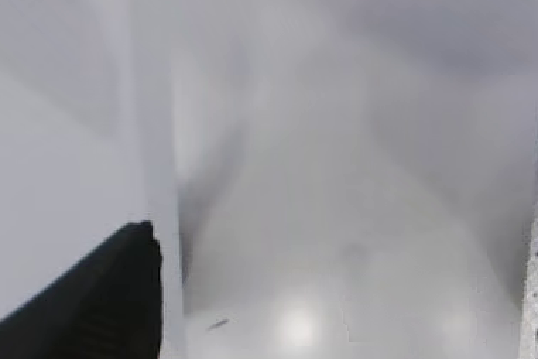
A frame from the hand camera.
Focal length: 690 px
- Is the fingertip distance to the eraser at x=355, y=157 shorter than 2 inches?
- yes
